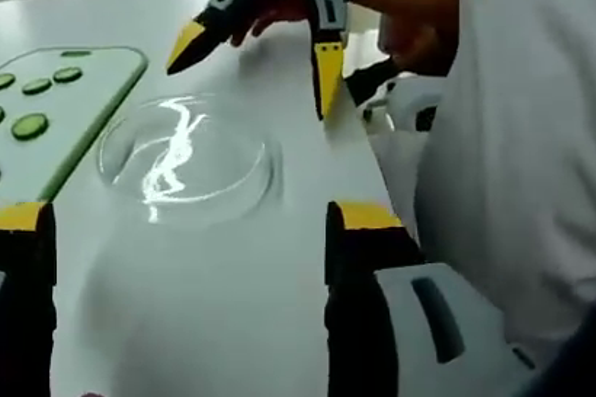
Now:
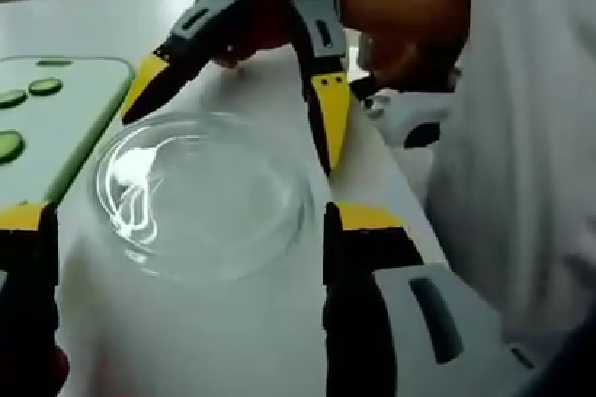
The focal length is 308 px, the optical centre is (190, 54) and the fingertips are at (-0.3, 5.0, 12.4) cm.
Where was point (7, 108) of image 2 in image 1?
[35, 94]
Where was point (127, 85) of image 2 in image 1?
[140, 69]
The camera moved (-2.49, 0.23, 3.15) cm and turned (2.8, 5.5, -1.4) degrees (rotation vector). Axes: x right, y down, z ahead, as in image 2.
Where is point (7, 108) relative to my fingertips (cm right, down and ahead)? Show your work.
Match in image 1: (35, 94)
Lens distortion: too large to triangulate
Depth ≈ 22.0 cm
Right of the camera ≈ -15.1 cm
Down from the camera ≈ 4.4 cm
Offset = (right, down, depth) − fingertips = (-15.1, 4.4, 22.0) − (-0.3, 5.0, 12.4) = (-14.8, -0.6, 9.6) cm
Would the fingertips close on that exact spot? no
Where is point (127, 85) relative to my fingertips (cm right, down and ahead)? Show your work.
Match in image 1: (140, 69)
Lens distortion: small
Corrected for the turn = (140, 69) rotated by (-2.8, -5.5, 1.4) degrees = (108, 83)
Disparity in x = 108 − 127 = -19 px
Pixels from centre = 108 − 190 = -82 px
Depth = (focal length × move right − pixels from centre × move ahead) ÷ disparity = (308 × (-2.49) − (-82) × 3.15) ÷ (-19) = (-766.92 − (-258.3)) ÷ (-19) = -508.62 ÷ (-19) = 26.8 cm
Right of the camera = (x − centre x) × depth ÷ focal length = (127 − 190) × 26.8 ÷ 308 = -5.5 cm
Down from the camera = (y − centre y) × depth ÷ focal length = (85 − 54) × 26.8 ÷ 308 = 2.7 cm
Offset = (right, down, depth) − fingertips = (-5.5, 2.7, 26.8) − (-0.3, 5.0, 12.4) = (-5.2, -2.3, 14.4) cm
Would the fingertips close on that exact spot? no
